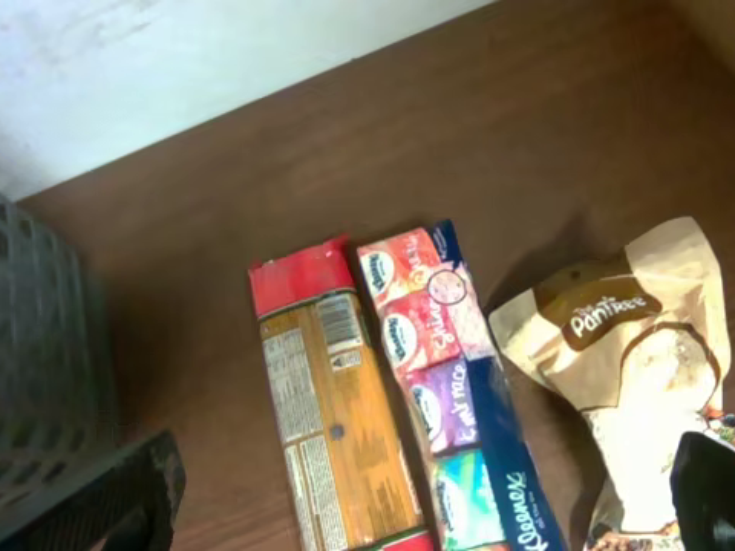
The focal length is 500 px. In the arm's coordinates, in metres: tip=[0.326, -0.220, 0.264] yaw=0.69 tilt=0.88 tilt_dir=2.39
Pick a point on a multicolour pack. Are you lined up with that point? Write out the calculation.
Multicolour pack: at (489, 499)
Going straight down, the gripper lands at: (485, 489)
Offset right in the picture: about 0.002 m
Offset up in the picture: about -0.004 m
Picture right, in the arm's axes = (cos(yaw), sin(yaw)) = (cos(0.69), sin(0.69)) = (0.771, 0.637)
Picture up, in the arm's axes = (-sin(yaw), cos(yaw)) = (-0.637, 0.771)
Move = offset right * picture right + offset up * picture up = 0.002 * (0.771, 0.637) + (-0.004) * (-0.637, 0.771) = (0.004, -0.002) m
Target = tip + move = (0.326, -0.220) + (0.004, -0.002) = (0.330, -0.222) m
Distance to move = sqrt(0.004^2 + (-0.002)^2) = 0.004 m
Lined up (within 0.02 m)? 0.004 < 0.02, so yes
